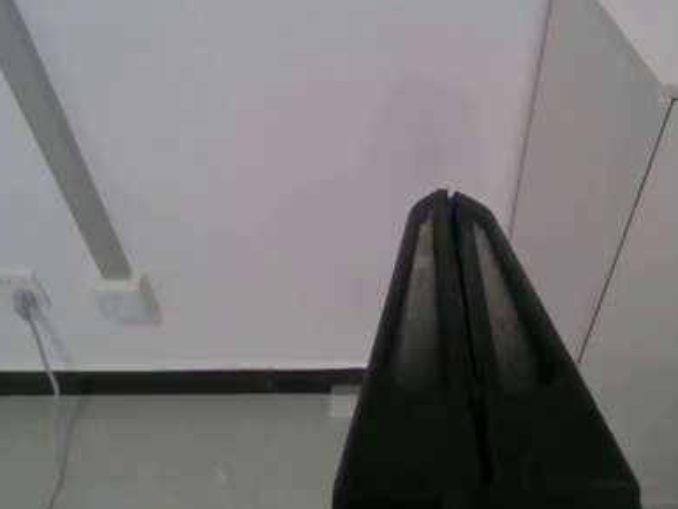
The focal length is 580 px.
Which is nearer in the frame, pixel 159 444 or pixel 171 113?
pixel 171 113

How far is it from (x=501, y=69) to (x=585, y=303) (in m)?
0.268

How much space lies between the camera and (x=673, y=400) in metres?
0.521

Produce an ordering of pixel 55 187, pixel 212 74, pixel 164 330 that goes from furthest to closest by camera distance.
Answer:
pixel 164 330 → pixel 55 187 → pixel 212 74

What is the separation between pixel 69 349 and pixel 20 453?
19.1cm

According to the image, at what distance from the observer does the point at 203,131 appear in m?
0.662

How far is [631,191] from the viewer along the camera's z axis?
0.350 meters

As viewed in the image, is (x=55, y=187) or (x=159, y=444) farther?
(x=159, y=444)

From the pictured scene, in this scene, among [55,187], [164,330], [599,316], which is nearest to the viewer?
[599,316]

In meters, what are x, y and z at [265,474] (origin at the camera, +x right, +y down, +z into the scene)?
(-0.112, 0.341, 0.930)

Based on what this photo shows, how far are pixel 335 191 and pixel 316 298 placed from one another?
0.661 ft

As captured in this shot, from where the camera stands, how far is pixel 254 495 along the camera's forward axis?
0.909 m

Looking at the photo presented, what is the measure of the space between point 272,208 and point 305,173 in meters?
0.071

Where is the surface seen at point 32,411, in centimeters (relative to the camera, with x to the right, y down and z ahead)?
(-51.2, 26.3, 104.7)

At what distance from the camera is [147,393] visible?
1.036m

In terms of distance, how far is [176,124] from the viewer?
658 millimetres

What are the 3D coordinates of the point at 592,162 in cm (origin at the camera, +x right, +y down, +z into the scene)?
(19.1, -6.9, 41.8)

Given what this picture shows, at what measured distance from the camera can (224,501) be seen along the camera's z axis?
910mm

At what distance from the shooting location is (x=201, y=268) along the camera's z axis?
820 millimetres

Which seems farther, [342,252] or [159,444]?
[159,444]

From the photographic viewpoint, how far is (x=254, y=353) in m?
0.951

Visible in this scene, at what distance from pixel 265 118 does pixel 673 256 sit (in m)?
0.435

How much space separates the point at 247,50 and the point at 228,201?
0.204 metres
